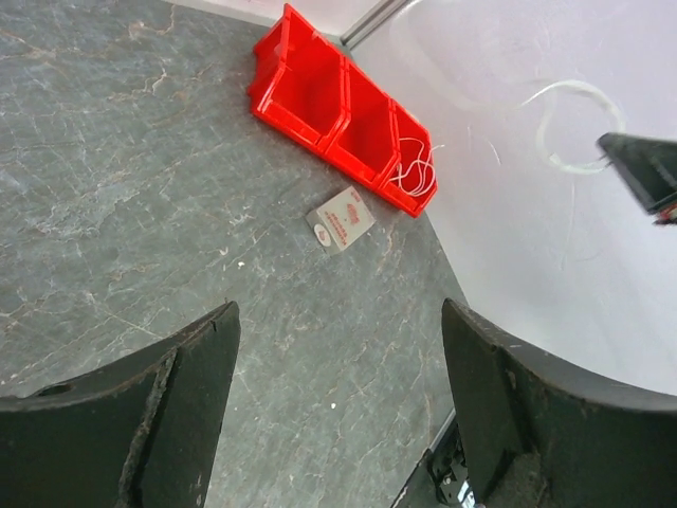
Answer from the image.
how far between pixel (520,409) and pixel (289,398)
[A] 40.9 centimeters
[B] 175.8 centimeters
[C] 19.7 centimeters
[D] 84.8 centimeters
[A]
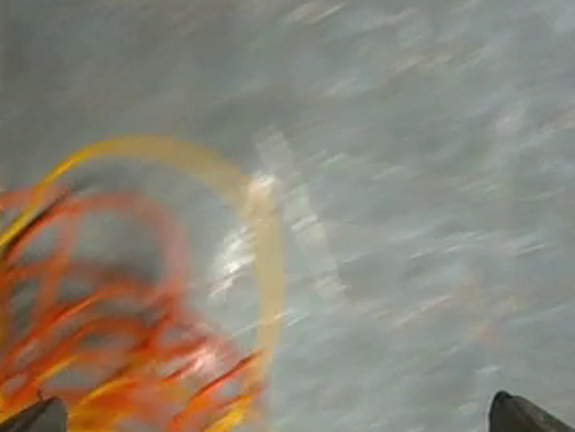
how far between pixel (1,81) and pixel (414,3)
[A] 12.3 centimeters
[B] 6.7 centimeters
[A]
